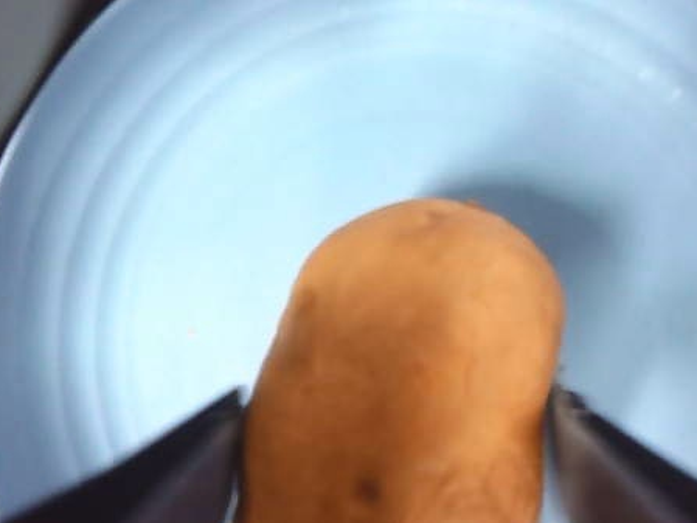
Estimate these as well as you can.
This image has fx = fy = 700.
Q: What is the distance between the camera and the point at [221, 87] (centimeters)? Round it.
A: 17
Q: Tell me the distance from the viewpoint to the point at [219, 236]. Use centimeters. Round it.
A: 18
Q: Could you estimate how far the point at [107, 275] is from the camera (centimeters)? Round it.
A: 18
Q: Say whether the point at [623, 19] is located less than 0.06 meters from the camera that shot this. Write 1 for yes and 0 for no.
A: 0
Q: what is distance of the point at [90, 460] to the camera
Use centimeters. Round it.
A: 18
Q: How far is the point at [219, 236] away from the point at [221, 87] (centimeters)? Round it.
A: 4
